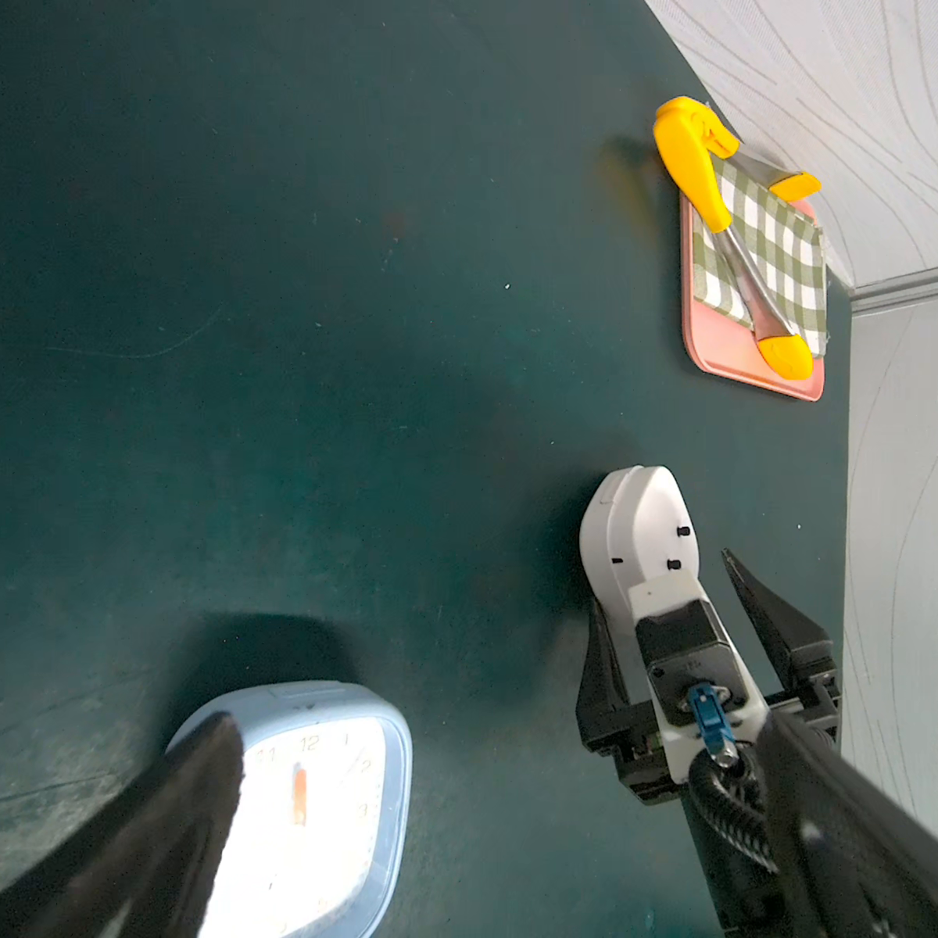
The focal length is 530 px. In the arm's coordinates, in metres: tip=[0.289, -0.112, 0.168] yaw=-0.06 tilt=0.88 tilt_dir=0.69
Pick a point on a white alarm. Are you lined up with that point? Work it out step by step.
White alarm: pixel (310, 861)
Going straight down, the gripper lands at: (243, 619)
Gap right in the image ≈ 0.021 m
Gap up in the image ≈ -0.086 m
Image right, in the arm's axes = (cos(yaw), sin(yaw)) = (cos(-0.06), sin(-0.06)) = (0.998, -0.060)
Image up, in the arm's axes = (-sin(yaw), cos(yaw)) = (0.060, 0.998)
Move = gap right × image right + gap up × image up = 0.021 × (0.998, -0.060) + (-0.086) × (0.060, 0.998) = (0.016, -0.087) m
New position = tip + move = (0.289, -0.112) + (0.016, -0.087) = (0.305, -0.199) m
Length of the move = √(0.016² + (-0.087)²) = 0.088 m
Lined up (within 0.02 m)? 0.088 ≥ 0.02, so no
